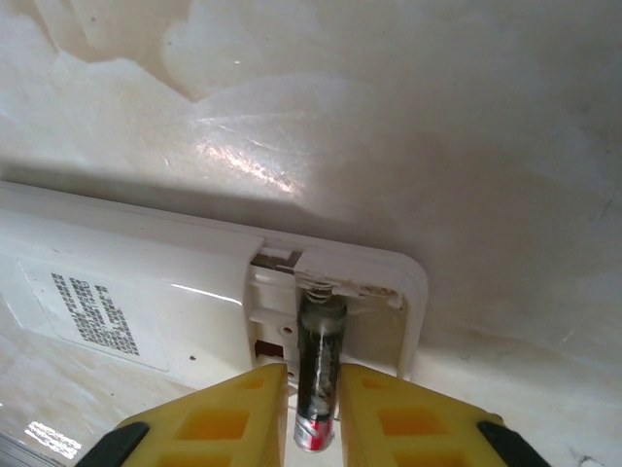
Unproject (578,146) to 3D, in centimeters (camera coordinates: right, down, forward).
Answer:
(4.4, -1.5, 6.2)

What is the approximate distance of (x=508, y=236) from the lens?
0.074 metres

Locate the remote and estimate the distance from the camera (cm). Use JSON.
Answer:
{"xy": [146, 292], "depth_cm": 9.0}

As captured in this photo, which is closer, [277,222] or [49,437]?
[277,222]

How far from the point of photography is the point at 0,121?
10.0 cm

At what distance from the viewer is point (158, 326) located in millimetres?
95

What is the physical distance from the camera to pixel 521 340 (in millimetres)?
86

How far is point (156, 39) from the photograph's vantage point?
0.075m

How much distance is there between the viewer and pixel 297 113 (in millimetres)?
74

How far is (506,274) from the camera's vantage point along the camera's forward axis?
0.079 meters

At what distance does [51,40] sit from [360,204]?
76 millimetres

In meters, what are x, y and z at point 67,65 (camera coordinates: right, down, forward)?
(-0.055, -0.039, 0.085)

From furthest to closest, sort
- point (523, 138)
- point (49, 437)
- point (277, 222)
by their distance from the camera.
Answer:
point (49, 437)
point (277, 222)
point (523, 138)

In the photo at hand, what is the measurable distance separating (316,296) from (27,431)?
254 millimetres

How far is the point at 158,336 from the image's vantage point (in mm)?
97

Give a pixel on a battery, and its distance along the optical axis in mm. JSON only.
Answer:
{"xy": [319, 376], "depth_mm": 87}

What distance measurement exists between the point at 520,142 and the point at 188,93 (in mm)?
65

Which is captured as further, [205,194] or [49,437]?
[49,437]

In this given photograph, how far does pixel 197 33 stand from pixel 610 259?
0.290 ft
